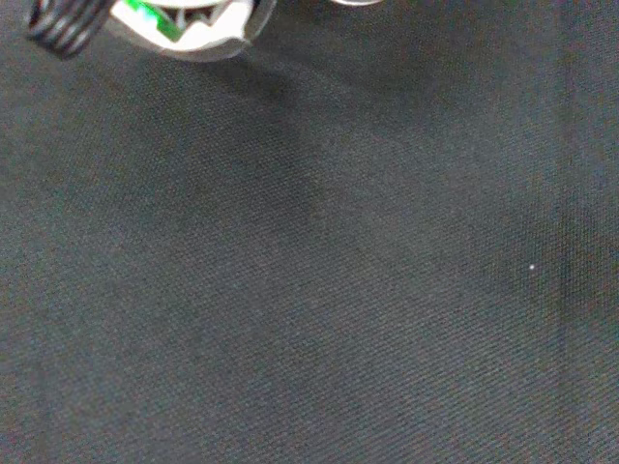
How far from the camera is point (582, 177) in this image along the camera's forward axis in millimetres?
134

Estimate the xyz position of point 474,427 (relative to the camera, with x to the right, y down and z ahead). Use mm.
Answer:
(29, 35, 107)

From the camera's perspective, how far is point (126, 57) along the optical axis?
12.8 centimetres

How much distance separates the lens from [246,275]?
112 mm

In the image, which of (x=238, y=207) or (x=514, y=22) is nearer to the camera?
(x=238, y=207)

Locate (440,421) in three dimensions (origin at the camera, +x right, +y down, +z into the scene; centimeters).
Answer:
(2.3, 3.4, 10.7)

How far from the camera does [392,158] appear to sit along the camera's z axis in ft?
0.420

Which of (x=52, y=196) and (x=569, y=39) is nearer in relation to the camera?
(x=52, y=196)

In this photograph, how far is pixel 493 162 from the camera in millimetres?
131

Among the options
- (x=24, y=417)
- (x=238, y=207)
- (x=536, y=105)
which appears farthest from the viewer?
(x=536, y=105)

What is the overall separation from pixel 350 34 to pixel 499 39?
3.8cm

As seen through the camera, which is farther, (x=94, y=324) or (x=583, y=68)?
(x=583, y=68)

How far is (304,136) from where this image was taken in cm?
12.7

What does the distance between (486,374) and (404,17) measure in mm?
86

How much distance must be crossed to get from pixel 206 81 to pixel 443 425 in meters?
0.085

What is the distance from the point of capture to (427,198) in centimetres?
12.5

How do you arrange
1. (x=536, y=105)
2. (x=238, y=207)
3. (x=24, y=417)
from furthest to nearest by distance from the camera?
(x=536, y=105)
(x=238, y=207)
(x=24, y=417)

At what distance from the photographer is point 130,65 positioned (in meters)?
0.127

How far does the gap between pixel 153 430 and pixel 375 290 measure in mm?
47

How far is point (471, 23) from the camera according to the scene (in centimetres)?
14.7

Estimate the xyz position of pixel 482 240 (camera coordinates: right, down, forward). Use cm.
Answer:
(3.5, 0.2, 12.3)

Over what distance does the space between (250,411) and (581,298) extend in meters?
0.070

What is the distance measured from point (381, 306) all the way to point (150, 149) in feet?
0.184
